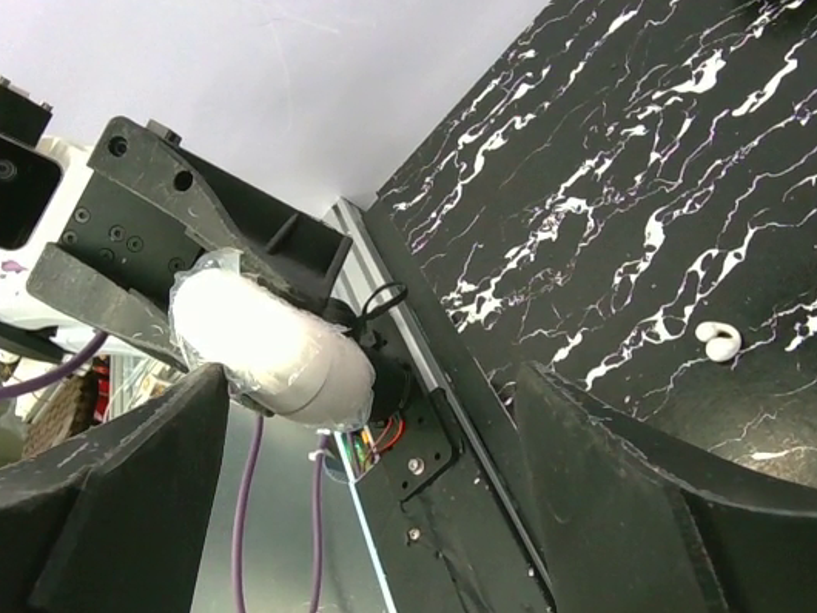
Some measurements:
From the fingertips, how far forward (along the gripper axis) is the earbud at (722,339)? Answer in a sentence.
Ignoring sideways offset, the earbud at (722,339) is ahead of the fingertips along the tool axis by 14.4cm.
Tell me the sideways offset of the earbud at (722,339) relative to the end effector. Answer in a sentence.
Relative to the jaws, the side-to-side position of the earbud at (722,339) is 22.4cm to the right.
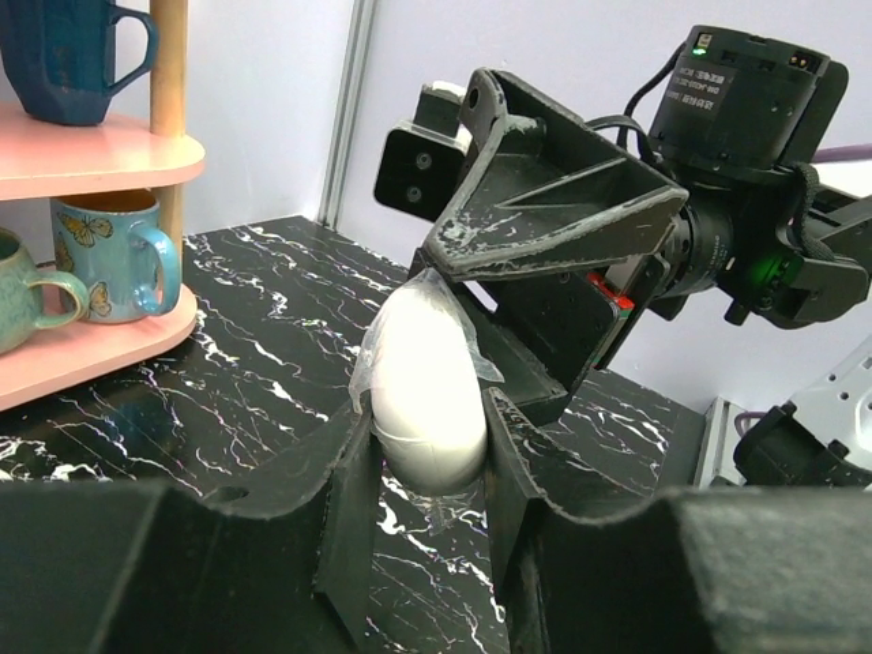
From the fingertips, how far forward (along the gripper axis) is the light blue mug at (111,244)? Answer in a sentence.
Ignoring sideways offset, the light blue mug at (111,244) is ahead of the fingertips along the tool axis by 27.3cm.
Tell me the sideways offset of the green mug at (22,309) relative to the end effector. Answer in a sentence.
Relative to the jaws, the side-to-side position of the green mug at (22,309) is 33.0cm to the left.
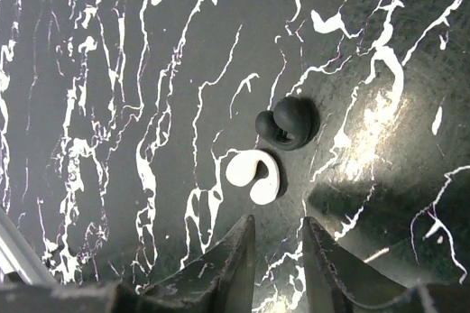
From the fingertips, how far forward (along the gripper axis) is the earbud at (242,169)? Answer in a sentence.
Ignoring sideways offset, the earbud at (242,169) is ahead of the fingertips along the tool axis by 3.6cm.
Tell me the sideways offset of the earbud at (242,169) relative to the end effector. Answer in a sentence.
Relative to the jaws, the side-to-side position of the earbud at (242,169) is 1.7cm to the left.
